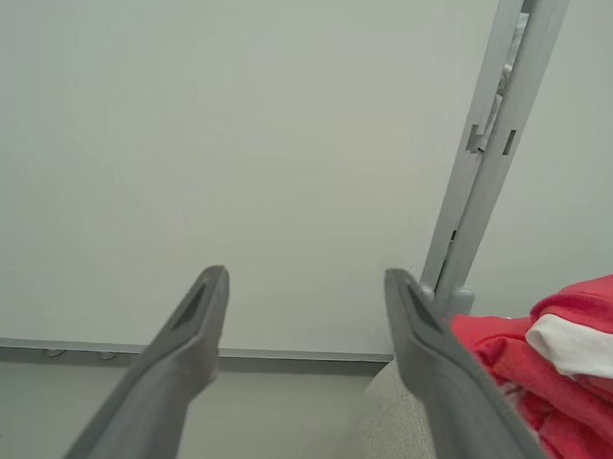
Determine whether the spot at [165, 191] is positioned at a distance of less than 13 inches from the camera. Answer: no
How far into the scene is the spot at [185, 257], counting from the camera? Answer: 23.6 inches
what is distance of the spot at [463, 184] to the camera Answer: 22.8 inches
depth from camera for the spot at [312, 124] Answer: 20.7 inches
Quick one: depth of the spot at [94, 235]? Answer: 22.6 inches
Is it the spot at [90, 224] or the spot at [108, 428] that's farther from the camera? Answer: the spot at [90, 224]
